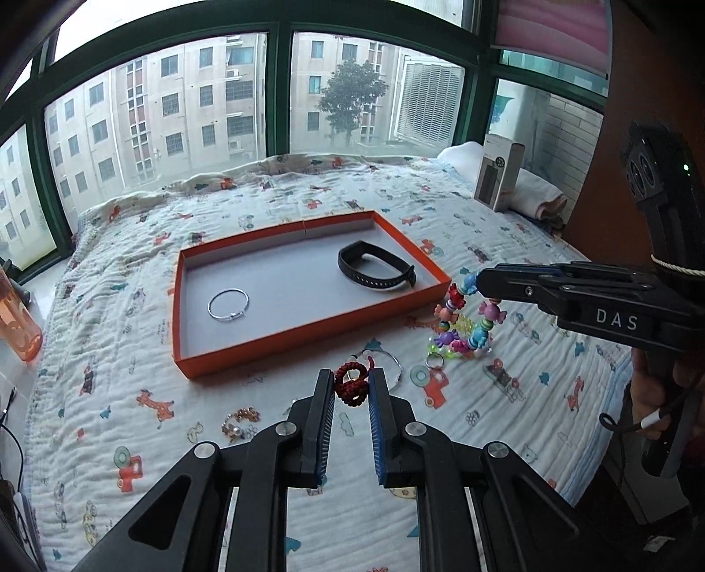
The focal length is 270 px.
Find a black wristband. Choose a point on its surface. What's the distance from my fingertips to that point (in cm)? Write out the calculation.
Where the fingertips would meet: at (352, 376), depth: about 13.1 cm
Black wristband: at (348, 255), depth: about 34.0 cm
Forward = object depth - fingertip depth = 34.0 - 13.1 = 20.9 cm
Right of the fingertips: about -0.5 cm
Down from the fingertips: about -9.9 cm
Distance = sqrt(forward^2 + right^2 + down^2) = sqrt(20.9^2 + (-0.5)^2 + (-9.9)^2) = 23.1 cm
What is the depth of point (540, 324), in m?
0.296
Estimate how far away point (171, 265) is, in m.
0.332
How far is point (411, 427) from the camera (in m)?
0.075
